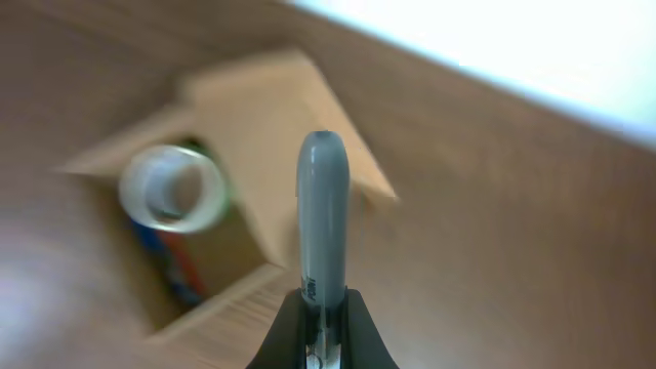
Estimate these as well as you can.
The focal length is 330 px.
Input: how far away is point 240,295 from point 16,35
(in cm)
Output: ~46.6 cm
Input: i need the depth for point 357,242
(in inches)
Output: ~16.7 in
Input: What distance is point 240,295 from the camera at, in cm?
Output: ~40.6 cm
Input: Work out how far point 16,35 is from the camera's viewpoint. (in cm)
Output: ~45.1 cm
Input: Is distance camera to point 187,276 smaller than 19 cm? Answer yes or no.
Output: no
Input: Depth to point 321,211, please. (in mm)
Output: ~74 mm
